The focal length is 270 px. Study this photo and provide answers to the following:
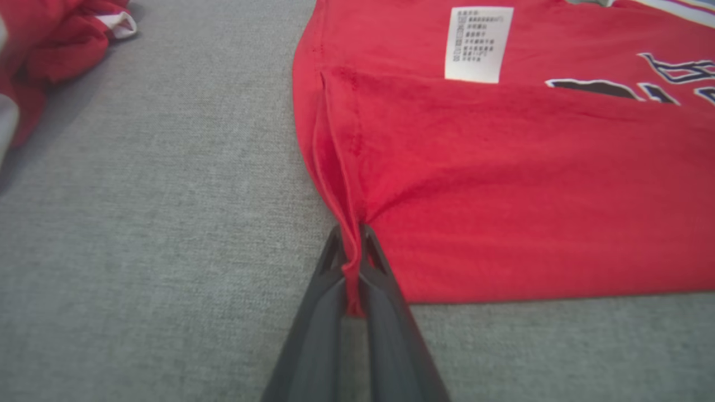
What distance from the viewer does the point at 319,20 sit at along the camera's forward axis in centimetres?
17.8

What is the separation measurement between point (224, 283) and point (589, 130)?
0.562 feet

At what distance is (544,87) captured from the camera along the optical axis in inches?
5.35

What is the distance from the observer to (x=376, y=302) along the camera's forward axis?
7.1 cm

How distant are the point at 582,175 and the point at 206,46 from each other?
216mm

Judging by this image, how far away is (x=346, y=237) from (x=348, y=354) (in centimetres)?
3.6

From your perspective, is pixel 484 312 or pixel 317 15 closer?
pixel 484 312

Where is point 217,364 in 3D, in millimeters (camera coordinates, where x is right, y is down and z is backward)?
(-43, 47, -83)

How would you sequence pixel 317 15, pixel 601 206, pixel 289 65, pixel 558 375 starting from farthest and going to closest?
pixel 317 15
pixel 289 65
pixel 601 206
pixel 558 375

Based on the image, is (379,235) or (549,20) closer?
(379,235)

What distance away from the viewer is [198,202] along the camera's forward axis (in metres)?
0.11

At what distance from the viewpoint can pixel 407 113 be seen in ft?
0.42

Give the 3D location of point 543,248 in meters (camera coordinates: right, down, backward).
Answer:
(0.068, 0.013, -0.100)

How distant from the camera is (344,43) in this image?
163 millimetres

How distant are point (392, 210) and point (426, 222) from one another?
0.044 feet

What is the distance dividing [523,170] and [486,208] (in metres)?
0.03

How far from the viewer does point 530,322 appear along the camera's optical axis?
90mm

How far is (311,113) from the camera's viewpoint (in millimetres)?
128

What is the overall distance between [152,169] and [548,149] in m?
0.17

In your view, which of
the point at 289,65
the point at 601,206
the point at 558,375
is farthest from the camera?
the point at 289,65

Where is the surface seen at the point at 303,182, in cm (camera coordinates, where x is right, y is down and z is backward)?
(-2.2, -1.3, -11.2)

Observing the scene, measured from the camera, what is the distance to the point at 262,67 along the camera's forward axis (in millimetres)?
152

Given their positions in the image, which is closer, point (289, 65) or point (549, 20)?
point (289, 65)
